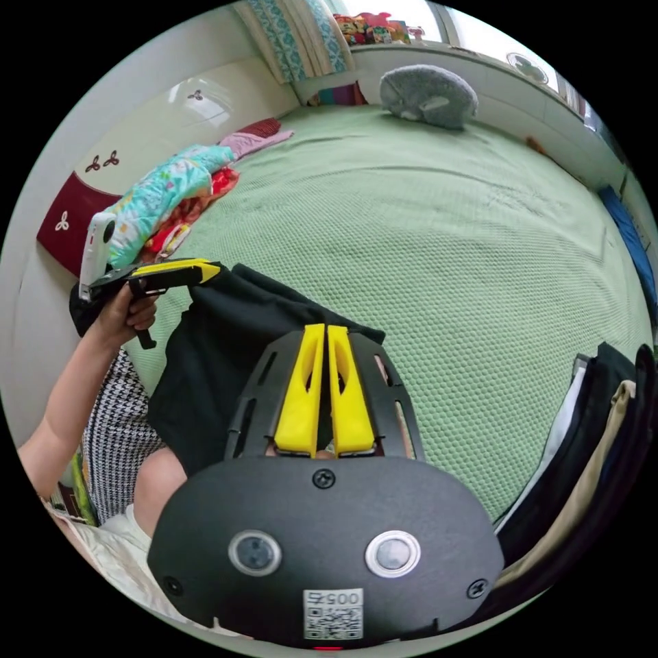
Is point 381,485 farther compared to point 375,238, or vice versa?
point 375,238

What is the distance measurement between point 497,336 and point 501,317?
0.087ft

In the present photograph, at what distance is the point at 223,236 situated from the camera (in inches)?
13.38

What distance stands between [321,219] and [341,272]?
4.55 inches

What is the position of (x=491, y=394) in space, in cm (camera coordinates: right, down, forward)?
(16.7, 6.4, 15.0)

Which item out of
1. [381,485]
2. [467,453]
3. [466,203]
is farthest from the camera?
[466,203]

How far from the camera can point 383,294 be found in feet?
0.716

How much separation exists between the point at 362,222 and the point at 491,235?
0.652 feet

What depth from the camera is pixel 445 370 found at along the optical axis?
0.174 meters

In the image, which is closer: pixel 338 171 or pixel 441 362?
pixel 441 362

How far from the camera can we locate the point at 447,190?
0.249 m

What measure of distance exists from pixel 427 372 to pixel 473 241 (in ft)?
0.645

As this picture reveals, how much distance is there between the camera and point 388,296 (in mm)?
216

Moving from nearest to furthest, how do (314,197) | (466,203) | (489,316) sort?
1. (489,316)
2. (466,203)
3. (314,197)

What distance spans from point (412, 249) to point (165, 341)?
1.555ft

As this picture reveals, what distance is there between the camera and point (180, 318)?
29.9 centimetres

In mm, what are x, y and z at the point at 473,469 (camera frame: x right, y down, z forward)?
(144, 138, 129)

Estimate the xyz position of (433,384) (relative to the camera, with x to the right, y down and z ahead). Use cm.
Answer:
(10.4, 5.3, 17.4)

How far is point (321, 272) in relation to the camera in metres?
0.246

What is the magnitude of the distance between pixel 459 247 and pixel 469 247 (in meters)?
0.016

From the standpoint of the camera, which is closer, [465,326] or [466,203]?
[465,326]

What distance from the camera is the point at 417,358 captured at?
187mm

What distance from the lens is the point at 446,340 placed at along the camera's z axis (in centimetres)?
18.3
